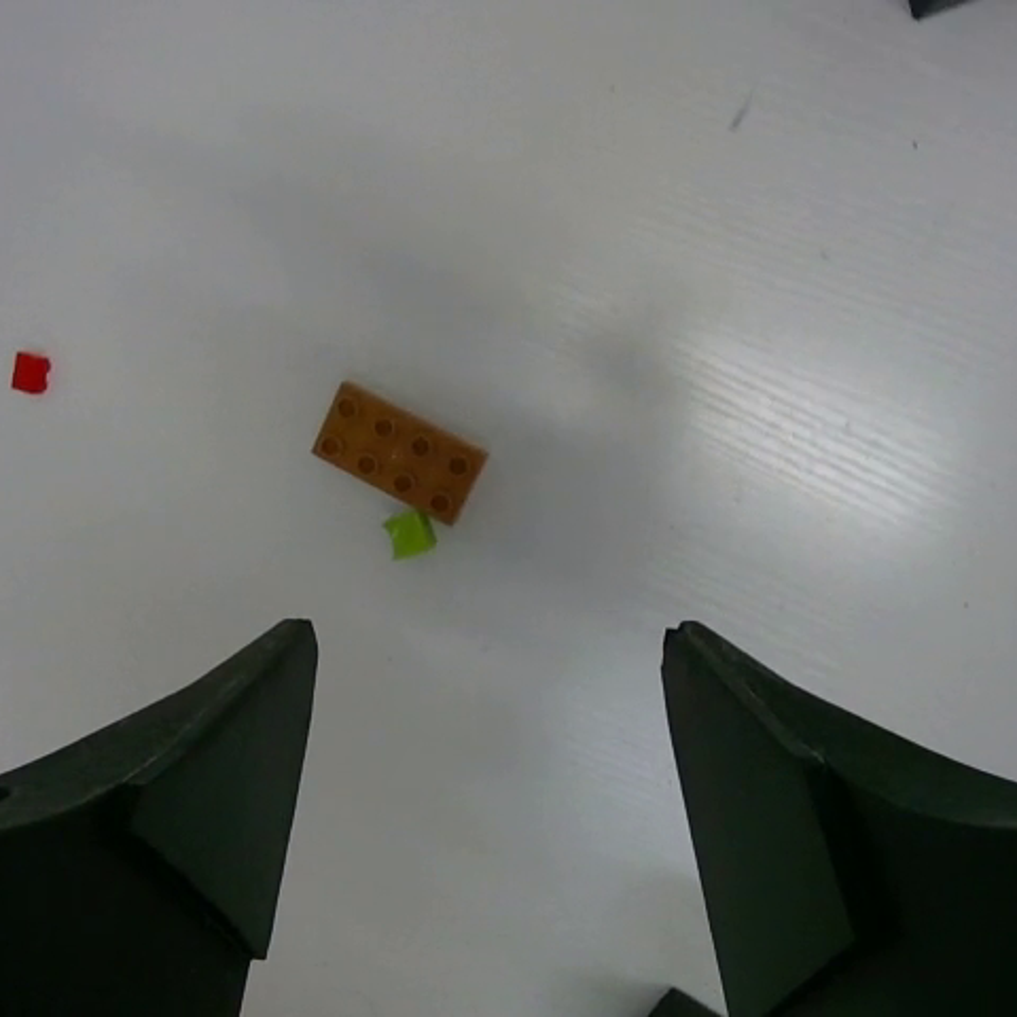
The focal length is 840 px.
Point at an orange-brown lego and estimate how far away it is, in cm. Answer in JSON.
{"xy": [371, 439], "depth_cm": 32.4}
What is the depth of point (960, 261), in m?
0.291
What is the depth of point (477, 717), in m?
0.349
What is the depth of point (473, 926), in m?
0.368
